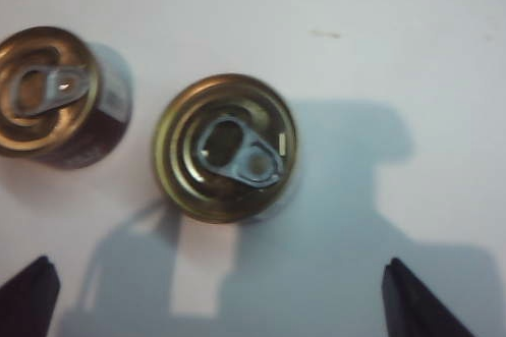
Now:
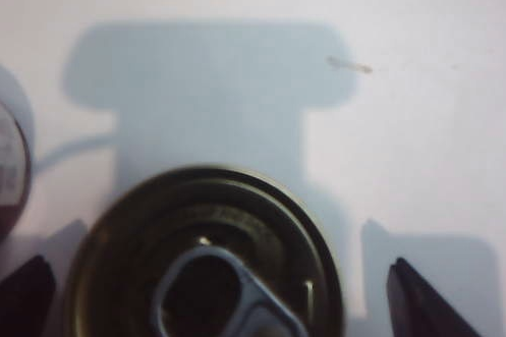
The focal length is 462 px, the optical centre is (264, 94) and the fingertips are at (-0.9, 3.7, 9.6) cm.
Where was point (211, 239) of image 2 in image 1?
[228, 114]
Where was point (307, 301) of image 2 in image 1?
[279, 142]
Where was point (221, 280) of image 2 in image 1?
[233, 133]
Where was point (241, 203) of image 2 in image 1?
[245, 94]
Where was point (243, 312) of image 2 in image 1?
[245, 148]
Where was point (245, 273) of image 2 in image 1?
[246, 128]
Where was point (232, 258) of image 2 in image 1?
[239, 121]
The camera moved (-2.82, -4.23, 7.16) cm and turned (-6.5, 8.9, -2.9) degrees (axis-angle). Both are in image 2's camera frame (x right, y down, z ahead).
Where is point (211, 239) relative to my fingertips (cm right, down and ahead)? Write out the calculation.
Match in image 1: (228, 114)
Lens distortion: small
With the camera's turn undone = (228, 114) rotated by (6.5, -8.9, 2.9) degrees = (154, 58)
Shift in y = 58 - 239 = -181 px
Pixels from centre = 58 - 94 = -36 px
Depth = (focal length * move down - pixels from centre * move ahead) / shift = (462 * (-4.23) - (-36) * 7.16) / (-181) = (-1954.26 - (-257.76)) / (-181) = -1696.5 / (-181) = 9.4 cm
Right of the camera = (x - centre x) * depth / focal length = (211 - 264) * 9.4 / 462 = -1.1 cm
Down from the camera = (y - centre y) * depth / focal length = (239 - 94) * 9.4 / 462 = 3.0 cm
From the fingertips = (right, down, depth) - fingertips = (-1.1, 3.0, 9.4) - (-0.9, 3.7, 9.6) = (-0.2, -0.7, -0.2) cm
If I closed now, would that point be between the fingertips? yes
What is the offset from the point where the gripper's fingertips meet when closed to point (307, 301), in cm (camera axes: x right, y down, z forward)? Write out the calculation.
Match in image 1: (279, 142)
Lens distortion: small
With the camera's turn undone = (279, 142) rotated by (6.5, -8.9, 2.9) degrees = (206, 88)
Shift in y = 88 - 301 = -213 px
Pixels from centre = 88 - 94 = -6 px
Depth = (focal length * move down - pixels from centre * move ahead) / shift = (462 * (-4.23) - (-6) * 7.16) / (-213) = (-1954.26 - (-42.96)) / (-213) = -1911.3 / (-213) = 9.0 cm
Right of the camera = (x - centre x) * depth / focal length = (307 - 264) * 9.0 / 462 = 0.8 cm
Down from the camera = (y - centre y) * depth / focal length = (301 - 94) * 9.0 / 462 = 4.0 cm
From the fingertips = (right, down, depth) - fingertips = (0.8, 4.0, 9.0) - (-0.9, 3.7, 9.6) = (1.7, 0.3, -0.6) cm
If I closed now, would that point be between the fingertips? yes
